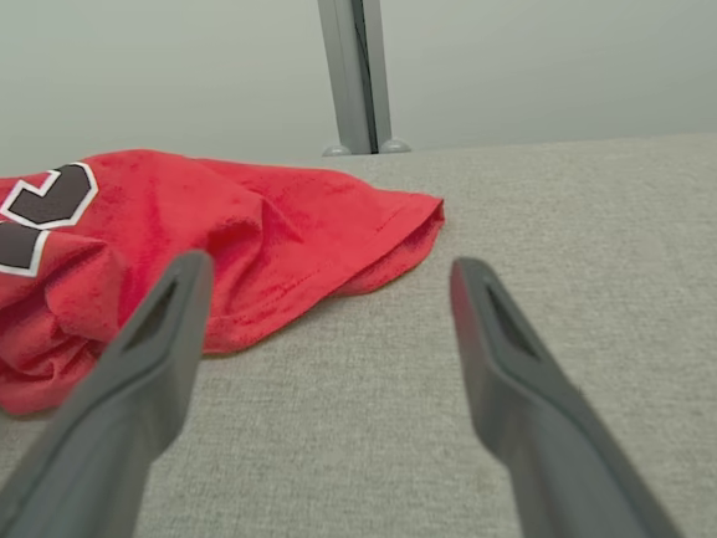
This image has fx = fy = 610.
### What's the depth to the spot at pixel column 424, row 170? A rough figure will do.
around 40 centimeters

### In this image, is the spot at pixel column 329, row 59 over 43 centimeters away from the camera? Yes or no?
yes

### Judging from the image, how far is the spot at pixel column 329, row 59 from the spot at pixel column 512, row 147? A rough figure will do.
around 32 centimeters

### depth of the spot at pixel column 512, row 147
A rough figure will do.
around 42 centimeters

